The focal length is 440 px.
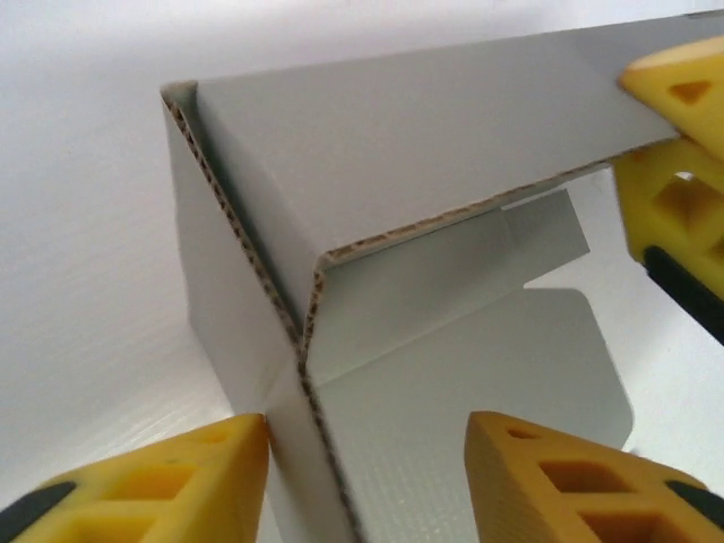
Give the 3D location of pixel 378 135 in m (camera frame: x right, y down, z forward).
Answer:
(0.003, -0.020, 0.064)

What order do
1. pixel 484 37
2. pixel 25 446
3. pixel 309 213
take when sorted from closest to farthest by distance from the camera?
pixel 309 213
pixel 25 446
pixel 484 37

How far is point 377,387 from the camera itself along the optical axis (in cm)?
18.9

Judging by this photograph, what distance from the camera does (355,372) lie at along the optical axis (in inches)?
7.32

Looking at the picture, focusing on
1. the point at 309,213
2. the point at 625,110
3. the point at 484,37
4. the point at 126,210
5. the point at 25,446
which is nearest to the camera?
the point at 309,213

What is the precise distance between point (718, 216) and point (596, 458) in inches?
1.78

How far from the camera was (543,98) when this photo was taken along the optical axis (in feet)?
0.257

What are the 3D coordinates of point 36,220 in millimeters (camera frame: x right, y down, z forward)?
(-101, -16, 138)

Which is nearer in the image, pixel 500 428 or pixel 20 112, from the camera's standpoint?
pixel 500 428

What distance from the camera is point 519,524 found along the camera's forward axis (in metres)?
0.062

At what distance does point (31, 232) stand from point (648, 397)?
0.292 meters

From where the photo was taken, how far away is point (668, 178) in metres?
0.078

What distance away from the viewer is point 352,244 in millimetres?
53

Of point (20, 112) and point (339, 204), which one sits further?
point (20, 112)

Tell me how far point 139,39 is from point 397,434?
18.4 cm

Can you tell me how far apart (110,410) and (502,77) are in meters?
0.143

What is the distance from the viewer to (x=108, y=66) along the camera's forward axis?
0.501 ft

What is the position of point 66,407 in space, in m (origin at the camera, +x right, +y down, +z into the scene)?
(-0.089, 0.041, 0.133)

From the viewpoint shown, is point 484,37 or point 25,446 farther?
point 484,37

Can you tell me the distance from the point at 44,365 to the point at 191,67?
0.114 metres

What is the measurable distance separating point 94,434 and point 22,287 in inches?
1.97

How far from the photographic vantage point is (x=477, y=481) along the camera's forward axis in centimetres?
8.2

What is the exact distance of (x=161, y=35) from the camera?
0.162 meters
